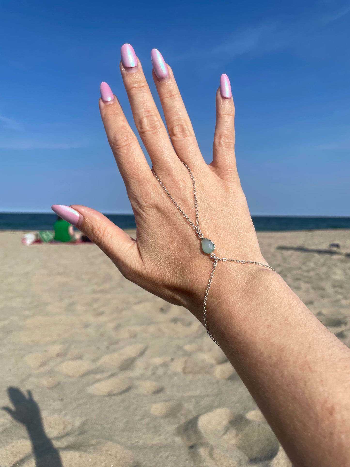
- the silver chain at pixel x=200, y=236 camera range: 26.0 cm.
